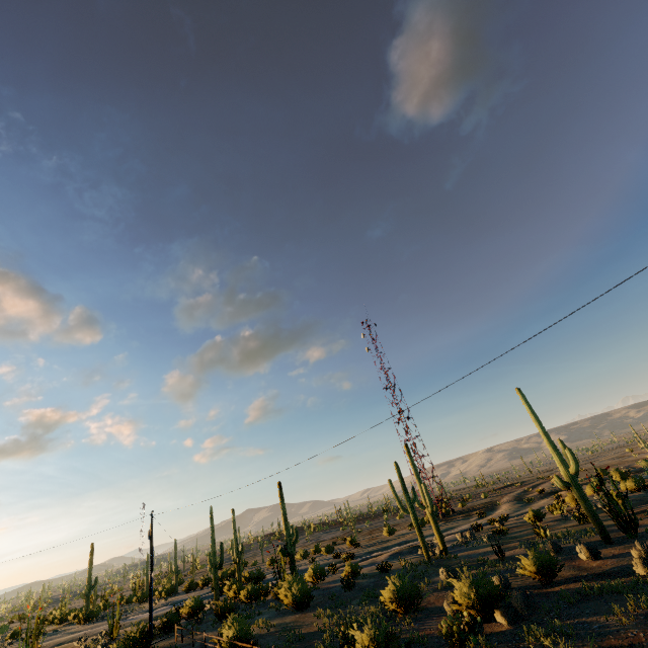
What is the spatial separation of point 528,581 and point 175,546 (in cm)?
7290

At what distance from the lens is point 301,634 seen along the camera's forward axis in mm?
17594

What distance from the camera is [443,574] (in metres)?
21.5

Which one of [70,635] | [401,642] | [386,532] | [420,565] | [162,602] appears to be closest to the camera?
[401,642]

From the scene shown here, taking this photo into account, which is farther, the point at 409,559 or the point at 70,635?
the point at 70,635

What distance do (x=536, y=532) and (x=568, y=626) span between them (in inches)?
791

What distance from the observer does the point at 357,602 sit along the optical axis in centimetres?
2106

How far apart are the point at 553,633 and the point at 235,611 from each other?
25017 mm

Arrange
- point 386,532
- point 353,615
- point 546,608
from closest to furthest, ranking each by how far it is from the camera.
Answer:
point 546,608 → point 353,615 → point 386,532

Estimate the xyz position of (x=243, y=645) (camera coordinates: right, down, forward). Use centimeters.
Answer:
(-398, 1591, 1603)

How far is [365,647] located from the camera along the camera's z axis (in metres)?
11.3

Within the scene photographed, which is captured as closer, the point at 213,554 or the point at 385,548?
the point at 213,554

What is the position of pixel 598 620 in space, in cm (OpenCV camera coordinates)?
(956, 1030, 1127)

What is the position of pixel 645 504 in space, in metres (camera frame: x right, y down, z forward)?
(29.69, 16.69, 29.92)

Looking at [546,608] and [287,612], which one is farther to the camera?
[287,612]

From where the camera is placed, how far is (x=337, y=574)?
111 ft

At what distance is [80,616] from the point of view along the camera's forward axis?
50.1m

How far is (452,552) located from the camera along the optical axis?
99.3 feet

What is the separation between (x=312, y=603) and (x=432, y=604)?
11.1m

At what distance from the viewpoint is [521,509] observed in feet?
176

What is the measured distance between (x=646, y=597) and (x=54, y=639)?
65.2 metres

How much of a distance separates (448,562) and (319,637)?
1443 centimetres

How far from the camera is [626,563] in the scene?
16359 millimetres
